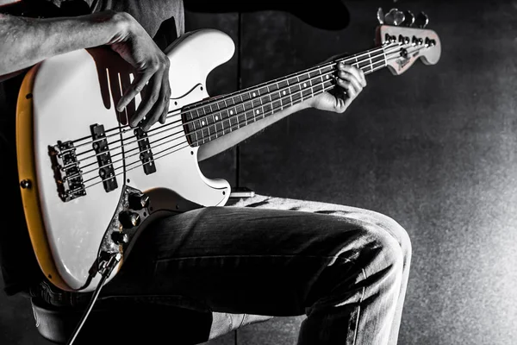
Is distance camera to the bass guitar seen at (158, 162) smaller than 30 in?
no
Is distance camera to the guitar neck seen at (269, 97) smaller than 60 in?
no
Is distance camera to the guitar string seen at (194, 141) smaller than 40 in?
no
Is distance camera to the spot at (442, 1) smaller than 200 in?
yes
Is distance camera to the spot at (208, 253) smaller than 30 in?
no
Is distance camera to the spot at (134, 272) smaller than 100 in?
yes
